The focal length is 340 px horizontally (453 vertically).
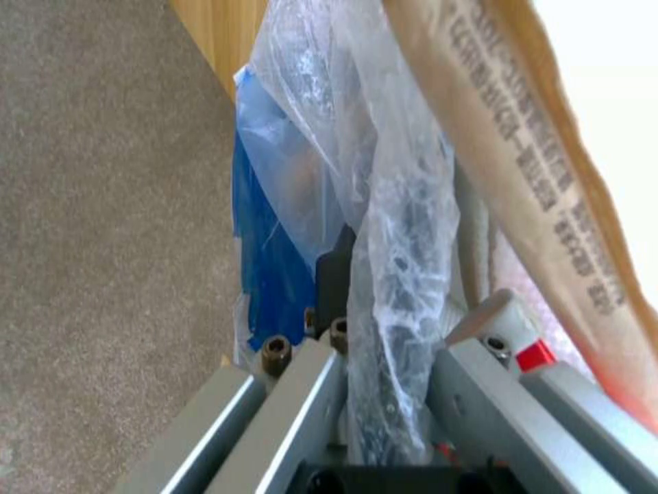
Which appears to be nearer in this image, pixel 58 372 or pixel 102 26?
pixel 58 372

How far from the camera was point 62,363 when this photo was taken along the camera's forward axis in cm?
38.8

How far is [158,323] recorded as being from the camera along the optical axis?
0.424 m

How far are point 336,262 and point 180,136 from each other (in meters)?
0.451

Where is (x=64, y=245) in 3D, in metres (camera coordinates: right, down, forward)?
(-0.336, -0.004, 0.421)

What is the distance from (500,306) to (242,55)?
0.427 m

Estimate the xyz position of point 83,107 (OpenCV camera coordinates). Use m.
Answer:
(-0.350, -0.152, 0.473)

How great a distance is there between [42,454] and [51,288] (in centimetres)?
14.2

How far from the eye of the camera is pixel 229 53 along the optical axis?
1.535ft

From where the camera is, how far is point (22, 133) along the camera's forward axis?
44.4 centimetres

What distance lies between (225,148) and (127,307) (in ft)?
0.708

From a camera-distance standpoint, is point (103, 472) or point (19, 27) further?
point (19, 27)

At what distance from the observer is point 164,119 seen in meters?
0.496

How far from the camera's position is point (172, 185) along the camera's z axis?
47.4 centimetres

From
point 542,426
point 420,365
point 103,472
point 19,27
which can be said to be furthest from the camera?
point 19,27

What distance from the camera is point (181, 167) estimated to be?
1.590 ft

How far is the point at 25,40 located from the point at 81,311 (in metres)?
0.322

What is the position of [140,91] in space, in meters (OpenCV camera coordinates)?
(-0.281, -0.178, 0.499)

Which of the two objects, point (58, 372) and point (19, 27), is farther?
point (19, 27)

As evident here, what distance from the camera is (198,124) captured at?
508 millimetres

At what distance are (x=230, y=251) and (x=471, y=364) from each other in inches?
16.67

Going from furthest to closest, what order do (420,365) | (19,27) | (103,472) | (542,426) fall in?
(19,27) → (103,472) → (420,365) → (542,426)

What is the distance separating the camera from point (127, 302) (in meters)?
0.422
